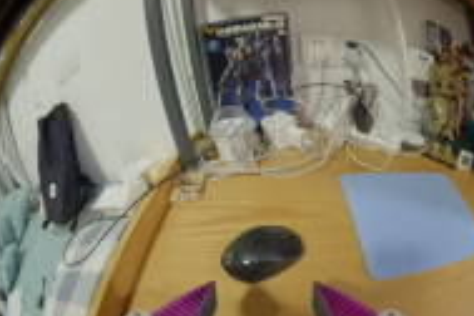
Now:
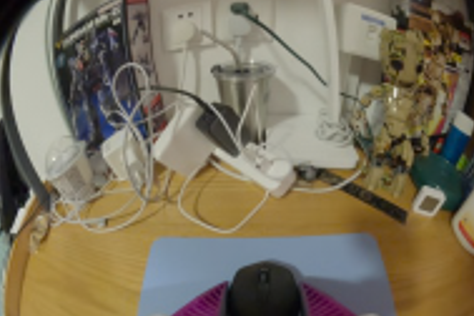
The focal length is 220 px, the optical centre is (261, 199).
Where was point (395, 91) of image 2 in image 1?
[437, 100]
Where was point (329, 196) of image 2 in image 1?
[417, 157]
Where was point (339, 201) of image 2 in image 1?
[423, 159]
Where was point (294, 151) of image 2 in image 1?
[393, 135]
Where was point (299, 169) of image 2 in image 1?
[400, 143]
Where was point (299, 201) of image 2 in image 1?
[406, 159]
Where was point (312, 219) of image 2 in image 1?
[415, 166]
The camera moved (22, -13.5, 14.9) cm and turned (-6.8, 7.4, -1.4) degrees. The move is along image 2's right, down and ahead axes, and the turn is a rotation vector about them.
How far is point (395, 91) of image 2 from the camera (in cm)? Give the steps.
Same point in image 1: (437, 100)
Lens distortion: too large to triangulate
Depth ≈ 24.1 cm
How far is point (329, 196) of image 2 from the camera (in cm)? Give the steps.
Same point in image 1: (417, 157)
Lens distortion: too large to triangulate
Depth ≈ 28.4 cm
